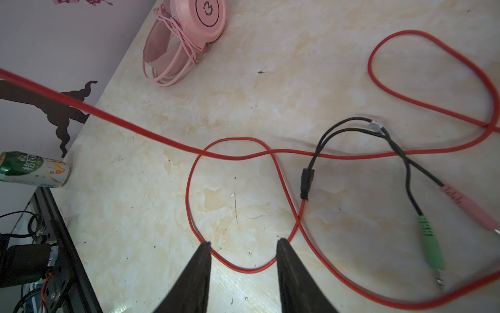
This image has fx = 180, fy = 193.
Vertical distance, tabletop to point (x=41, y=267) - 2.7 cm
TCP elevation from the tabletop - 10.8 cm
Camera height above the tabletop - 20.2 cm
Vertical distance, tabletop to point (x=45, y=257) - 2.6 cm
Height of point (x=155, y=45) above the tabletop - 3.3 cm
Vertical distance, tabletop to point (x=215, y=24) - 2.5 cm
